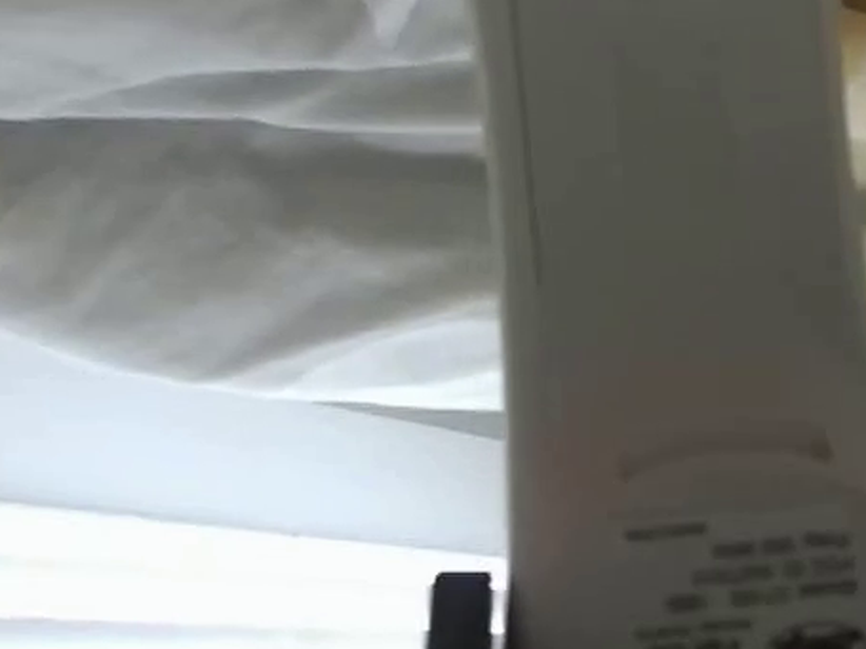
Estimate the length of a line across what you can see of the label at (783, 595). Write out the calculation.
True size ~ 2.2 cm
Edge pixels: (651, 606), (863, 589)
Size in the image = sqrt((863 - 651)**2 + (606 - 589)**2) = 213 px
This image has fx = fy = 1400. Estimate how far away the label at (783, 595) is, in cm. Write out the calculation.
Depth = focal length * true size / size in the image = 1400 * 2.2 / 213 = 14.5 cm
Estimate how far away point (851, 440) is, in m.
0.16
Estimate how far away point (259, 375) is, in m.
0.62
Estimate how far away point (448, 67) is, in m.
0.52
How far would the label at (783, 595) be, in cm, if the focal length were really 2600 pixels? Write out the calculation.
Depth = focal length * true size / size in the image = 2600 * 2.2 / 213 = 26.9 cm
